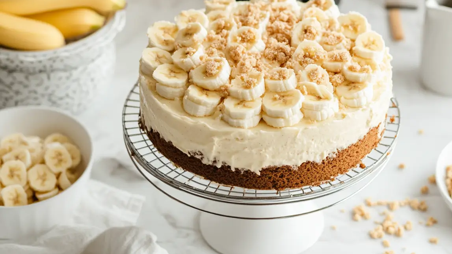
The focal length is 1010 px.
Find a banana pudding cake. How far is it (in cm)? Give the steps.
Location: (266, 91)
Endpoints: (141, 91), (391, 89)
Size in the image = sqrt((391 - 141)^2 + (91 - 89)^2) = 250 px
True size: about 22.1 cm
Distance = focal length * true size / size in the image = 1010 * 22.1 / 250 = 89.3 cm
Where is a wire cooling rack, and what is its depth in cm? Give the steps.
Location: (238, 193)
Endpoints: (130, 155), (374, 170)
Size in the image = sqrt((374 - 130)^2 + (170 - 155)^2) = 244 px
True size: about 22.4 cm
Distance = focal length * true size / size in the image = 1010 * 22.4 / 244 = 92.7 cm
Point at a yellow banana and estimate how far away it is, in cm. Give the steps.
Location: (72, 21)
Endpoints: (26, 17), (104, 22)
Size in the image = sqrt((104 - 26)^2 + (22 - 17)^2) = 78 px
True size: about 8.3 cm
Distance = focal length * true size / size in the image = 1010 * 8.3 / 78 = 107.5 cm
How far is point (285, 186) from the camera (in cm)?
89.5
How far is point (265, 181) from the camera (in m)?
0.888
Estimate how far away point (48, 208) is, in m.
0.954
